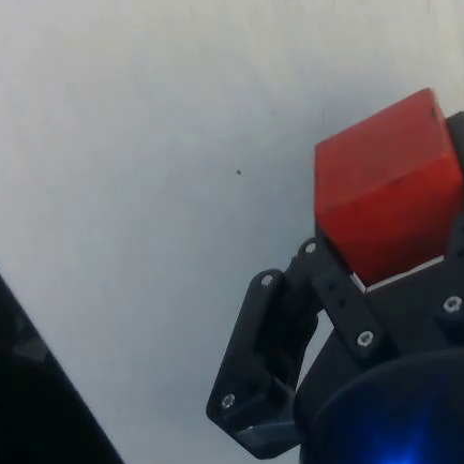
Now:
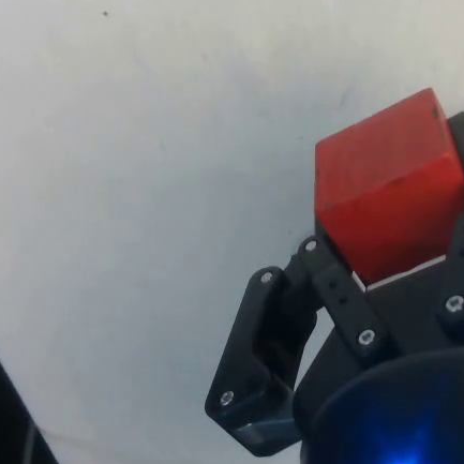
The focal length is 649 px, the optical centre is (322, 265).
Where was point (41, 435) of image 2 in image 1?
out of view
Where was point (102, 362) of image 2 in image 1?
out of view
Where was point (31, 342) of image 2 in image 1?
[159, 453]
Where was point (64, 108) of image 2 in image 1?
[198, 254]
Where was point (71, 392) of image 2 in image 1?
out of view
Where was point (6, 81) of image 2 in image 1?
[143, 235]
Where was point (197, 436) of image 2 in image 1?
out of view
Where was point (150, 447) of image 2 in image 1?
out of view
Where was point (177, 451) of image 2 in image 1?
out of view
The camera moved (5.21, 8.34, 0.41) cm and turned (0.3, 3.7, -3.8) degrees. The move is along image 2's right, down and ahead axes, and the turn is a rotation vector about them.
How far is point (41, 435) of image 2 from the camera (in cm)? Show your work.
Match in image 1: out of view, so can't triangulate
Depth: about 58.0 cm
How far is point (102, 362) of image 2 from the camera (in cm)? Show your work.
Match in image 1: out of view, so can't triangulate
Depth: about 51.7 cm
